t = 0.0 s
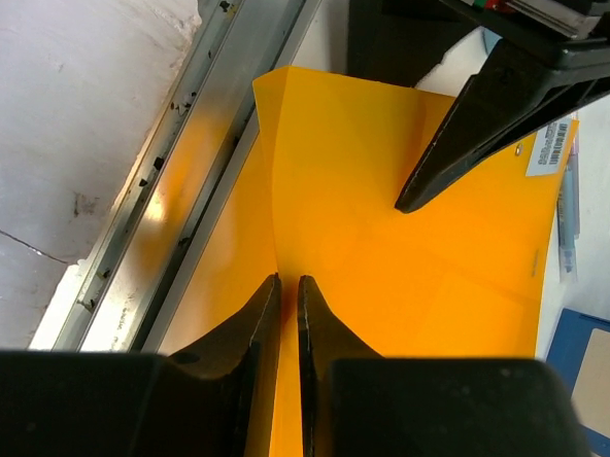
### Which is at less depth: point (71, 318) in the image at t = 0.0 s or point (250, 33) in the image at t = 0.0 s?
Between point (71, 318) in the image at t = 0.0 s and point (250, 33) in the image at t = 0.0 s, the one that comes first in depth is point (71, 318) in the image at t = 0.0 s.

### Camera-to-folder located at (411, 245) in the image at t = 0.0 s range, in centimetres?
The depth of the folder located at (411, 245) in the image at t = 0.0 s is 17.7 cm.

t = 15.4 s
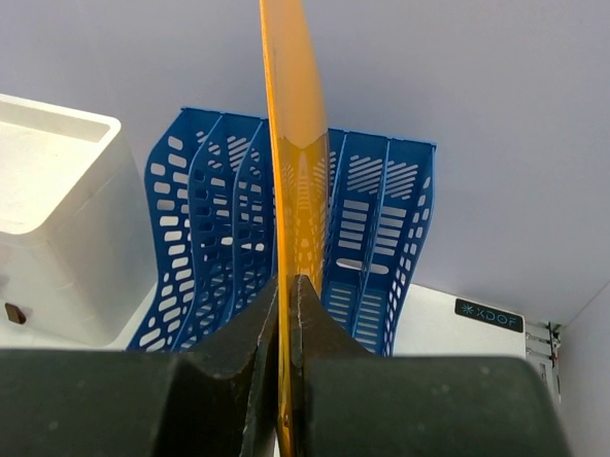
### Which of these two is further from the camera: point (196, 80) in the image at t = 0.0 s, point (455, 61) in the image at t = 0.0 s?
Of point (196, 80) in the image at t = 0.0 s and point (455, 61) in the image at t = 0.0 s, the one farther from the camera is point (455, 61) in the image at t = 0.0 s.

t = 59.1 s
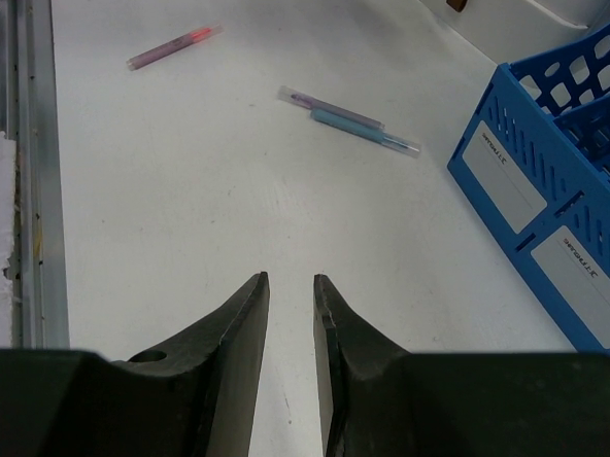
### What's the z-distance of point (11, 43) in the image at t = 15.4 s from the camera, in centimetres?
Point (11, 43) in the image at t = 15.4 s sits 66.0 cm from the camera.

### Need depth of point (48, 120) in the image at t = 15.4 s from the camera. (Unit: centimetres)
Looking through the camera, point (48, 120) in the image at t = 15.4 s is about 55.9 cm away.

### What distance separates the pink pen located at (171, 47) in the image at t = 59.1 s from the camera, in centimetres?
Relative to the camera, the pink pen located at (171, 47) in the image at t = 59.1 s sits at a depth of 47.4 cm.

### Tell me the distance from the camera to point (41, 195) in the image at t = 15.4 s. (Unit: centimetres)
Point (41, 195) in the image at t = 15.4 s lies at roughly 48.3 cm from the camera.

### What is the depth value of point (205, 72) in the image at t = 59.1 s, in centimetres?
Seen from the camera, point (205, 72) in the image at t = 59.1 s lies at a depth of 46.2 cm.

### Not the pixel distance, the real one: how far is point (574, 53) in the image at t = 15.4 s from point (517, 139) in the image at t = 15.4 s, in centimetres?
Point (574, 53) in the image at t = 15.4 s and point (517, 139) in the image at t = 15.4 s sit about 10.6 cm from each other.

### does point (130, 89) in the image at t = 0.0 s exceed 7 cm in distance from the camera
Yes.

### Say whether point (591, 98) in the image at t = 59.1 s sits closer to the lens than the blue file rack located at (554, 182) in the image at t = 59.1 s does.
No.

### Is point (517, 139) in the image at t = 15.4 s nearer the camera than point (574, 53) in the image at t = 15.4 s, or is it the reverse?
In the depth comparison of point (517, 139) in the image at t = 15.4 s and point (574, 53) in the image at t = 15.4 s, the closer one is point (574, 53) in the image at t = 15.4 s.

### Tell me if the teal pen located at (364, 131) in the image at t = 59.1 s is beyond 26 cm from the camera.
Yes.

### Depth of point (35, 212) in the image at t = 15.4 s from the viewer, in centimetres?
The camera is separated from point (35, 212) in the image at t = 15.4 s by 46.2 cm.

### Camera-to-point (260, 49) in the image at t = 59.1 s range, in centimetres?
Point (260, 49) in the image at t = 59.1 s sits 47.9 cm from the camera.

